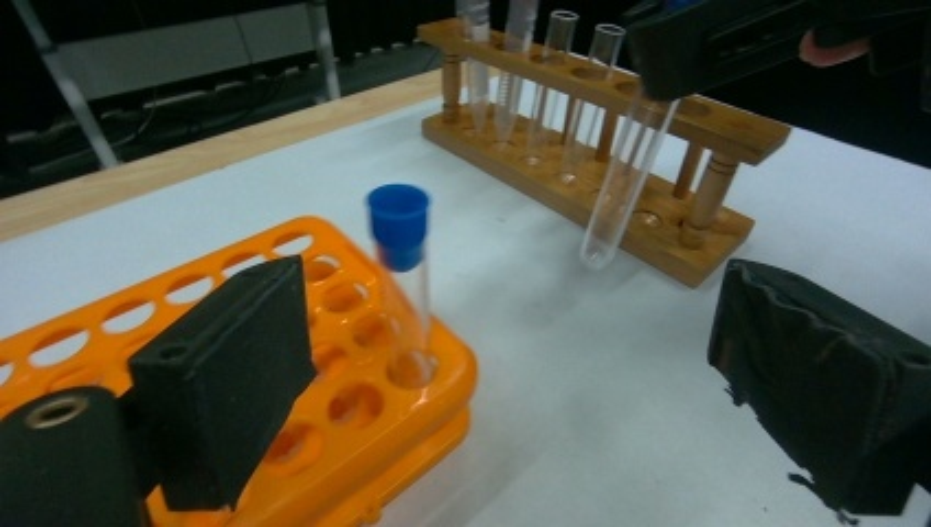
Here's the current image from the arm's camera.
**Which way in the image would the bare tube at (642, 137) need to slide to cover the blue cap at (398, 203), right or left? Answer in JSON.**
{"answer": "left"}

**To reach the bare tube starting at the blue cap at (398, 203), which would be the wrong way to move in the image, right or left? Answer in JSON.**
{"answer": "left"}

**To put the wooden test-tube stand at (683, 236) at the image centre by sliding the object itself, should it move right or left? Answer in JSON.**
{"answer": "left"}

